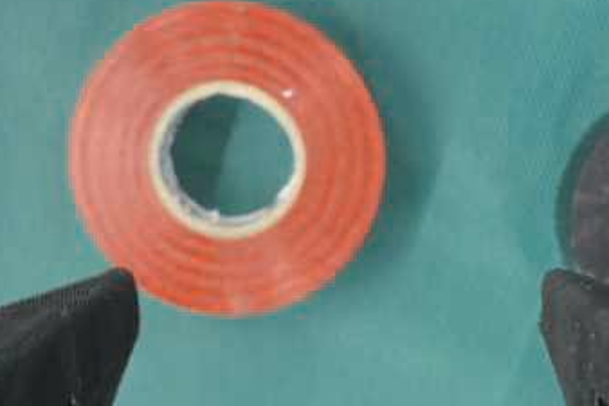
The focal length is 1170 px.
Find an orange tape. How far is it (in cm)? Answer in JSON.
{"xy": [343, 186], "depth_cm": 27.0}
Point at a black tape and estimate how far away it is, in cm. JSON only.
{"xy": [608, 206], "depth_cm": 27.2}
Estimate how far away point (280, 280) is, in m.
0.273
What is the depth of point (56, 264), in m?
0.288
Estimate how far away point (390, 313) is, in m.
0.293
